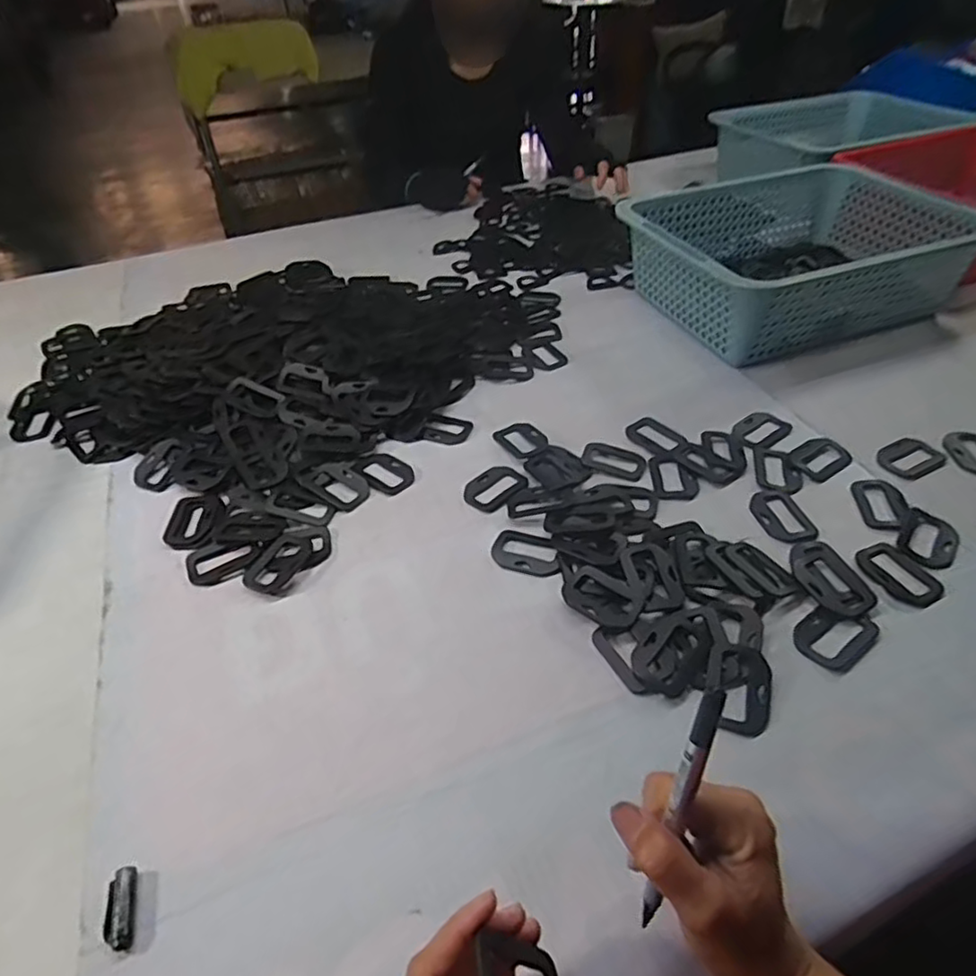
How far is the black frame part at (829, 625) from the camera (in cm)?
47.5
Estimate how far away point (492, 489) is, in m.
0.611
